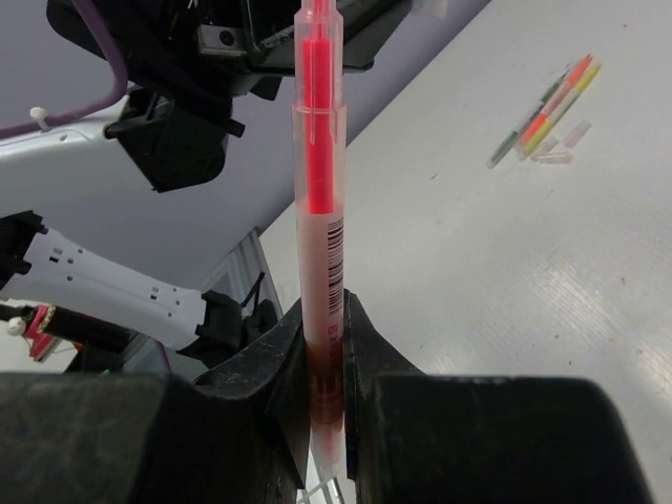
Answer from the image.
The z-distance from the camera to the red pen at pixel 318,210 is 81 mm.
The z-distance from the camera to the spot at pixel 494,82 is 586 mm.
The z-distance from the camera to the spot at pixel 148,349 is 883 mm.
The z-distance from the camera to the spot at pixel 284,360 is 84 mm.
The z-distance from the camera to the spot at pixel 525,302 is 415 mm.
The z-distance from the camera to the spot at pixel 255,326 is 645 mm.
Of the spot at pixel 207,340 and the spot at pixel 299,42, the one farther from the camera is the spot at pixel 207,340.
